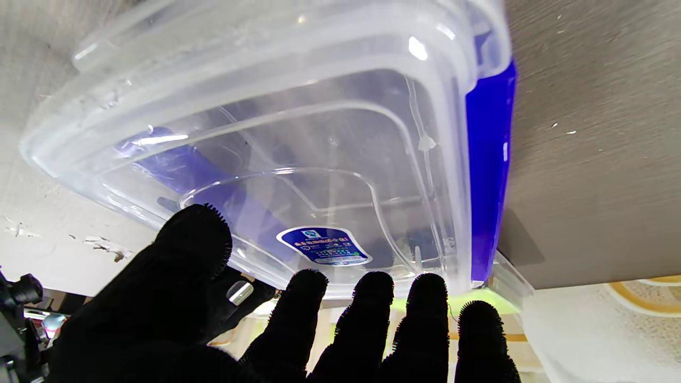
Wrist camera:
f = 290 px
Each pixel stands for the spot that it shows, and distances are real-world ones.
Operator: How far is it from point (669, 139) over to point (40, 85)? Tell me briefly.
Robot: Straight line: 14.0 in.
Operator: Pick the farther one: point (562, 291) or point (669, 139). Tell me briefly.
Robot: Point (562, 291), I'd say.
Operator: point (517, 246) further than 20 in from cam
Robot: no
Operator: distance between point (526, 107) and point (574, 256)? Tell me briefly.
Robot: It's about 10.2 in.
Operator: Distance of point (40, 85) from the lens? Tell me briefly.
Robot: About 6.4 in.
Operator: Which lies at the greater depth: point (526, 107) or point (574, 256)? Tell me briefly.
Robot: The farther one is point (574, 256).
